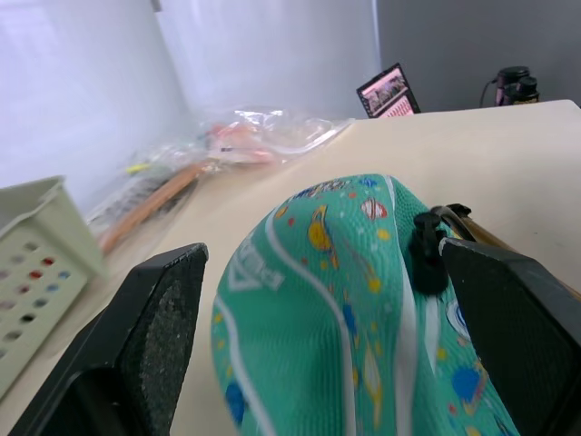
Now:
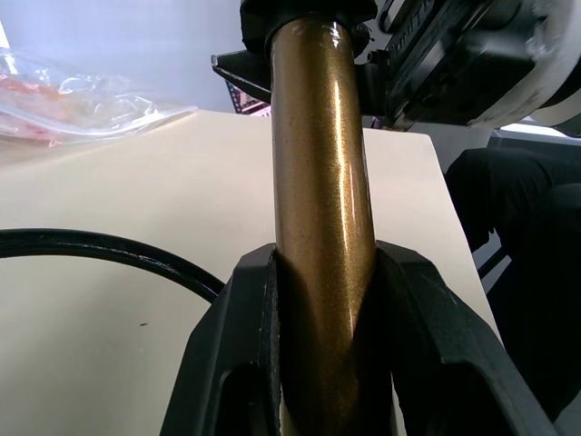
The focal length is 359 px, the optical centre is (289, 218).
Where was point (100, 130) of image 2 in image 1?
[305, 148]
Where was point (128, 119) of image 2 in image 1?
[316, 136]
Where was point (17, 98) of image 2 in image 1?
[244, 137]
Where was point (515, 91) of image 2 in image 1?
out of view
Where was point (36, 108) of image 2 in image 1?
[259, 141]
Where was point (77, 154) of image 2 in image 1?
[298, 168]
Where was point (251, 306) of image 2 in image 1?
on the gripper
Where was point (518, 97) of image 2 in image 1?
out of view
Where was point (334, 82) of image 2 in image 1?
out of view
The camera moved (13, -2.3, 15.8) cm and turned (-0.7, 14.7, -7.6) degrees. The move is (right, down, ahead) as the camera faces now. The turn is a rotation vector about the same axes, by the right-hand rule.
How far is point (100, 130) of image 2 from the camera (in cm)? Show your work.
In image 1: (305, 148)
Lens distortion: small
Corrected for the turn = (305, 148) rotated by (0.7, -14.7, 7.6) degrees = (222, 139)
Parallax in x = 222 − 100 = 122 px
Pixels from centre = 222 − 289 = -67 px
Depth = (focal length × move right − pixels from centre × move ahead) / parallax = (359 × 13 − (-67) × 15.8) / 122 = (4667 − (-1058.6)) / 122 = 5725.6 / 122 = 46.9 cm
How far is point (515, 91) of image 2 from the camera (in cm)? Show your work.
In image 1: out of view, so can't triangulate
Estimated depth ≈ 11.0 cm
